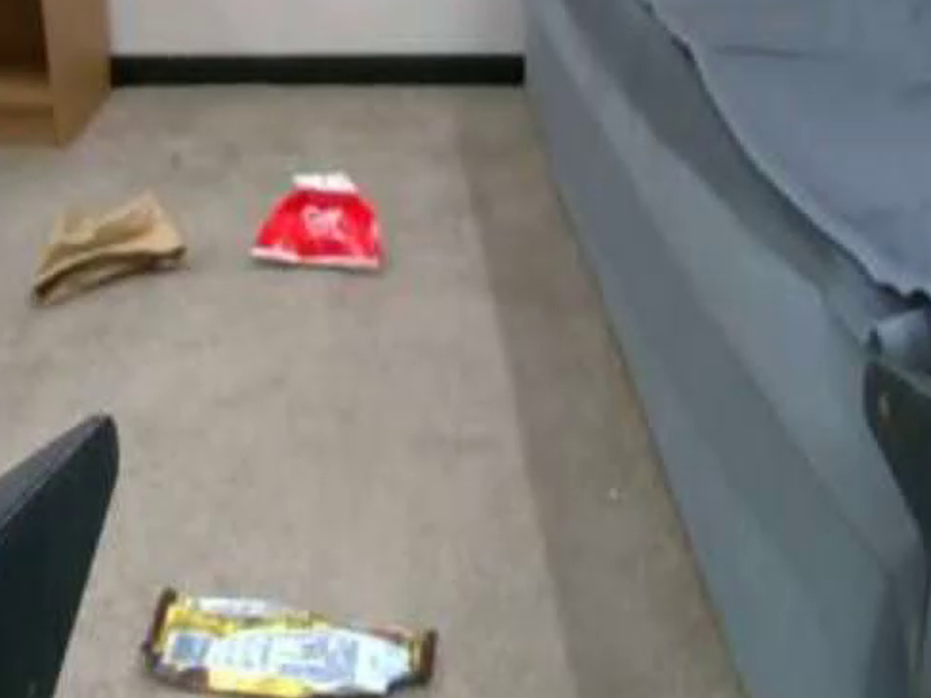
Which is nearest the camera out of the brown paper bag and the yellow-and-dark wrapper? The yellow-and-dark wrapper.
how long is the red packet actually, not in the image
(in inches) 5.7 inches.
